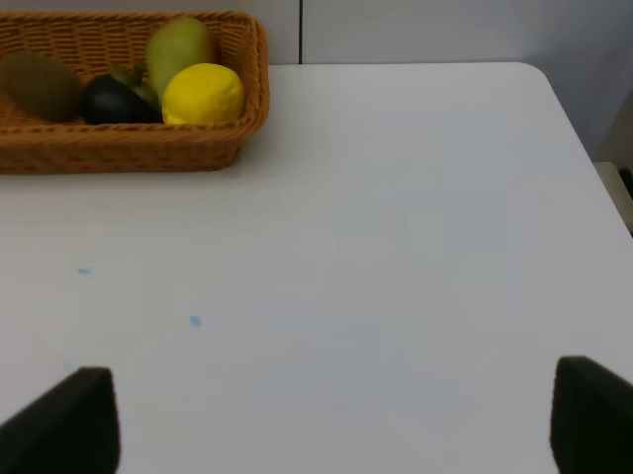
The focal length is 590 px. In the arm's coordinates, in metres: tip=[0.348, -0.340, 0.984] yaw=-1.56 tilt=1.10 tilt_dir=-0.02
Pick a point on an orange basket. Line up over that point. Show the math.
Orange basket: at (130, 148)
Going straight down, the gripper lands: below the image
Gap right in the image: about -0.146 m
Gap up in the image: about 0.327 m
Image right, in the arm's axes = (cos(yaw), sin(yaw)) = (cos(-1.56), sin(-1.56)) = (0.011, -1.000)
Image up, in the arm's axes = (-sin(yaw), cos(yaw)) = (1.000, 0.011)
Move = gap right * image right + gap up * image up = -0.146 * (0.011, -1.000) + 0.327 * (1.000, 0.011) = (0.325, 0.150) m
New position = tip + move = (0.348, -0.340) + (0.325, 0.150) = (0.673, -0.190) m
Distance to move = sqrt(0.325^2 + 0.150^2) = 0.358 m
Lined up to begin with (within 0.02 m)? 0.358 >= 0.02, so no
